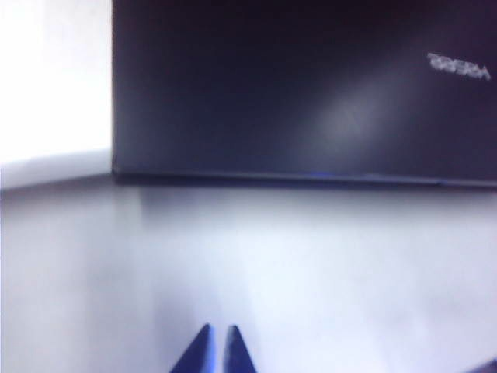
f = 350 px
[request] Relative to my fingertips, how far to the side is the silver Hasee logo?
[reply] Right: 0.112 m
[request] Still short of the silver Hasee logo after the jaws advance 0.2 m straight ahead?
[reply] No
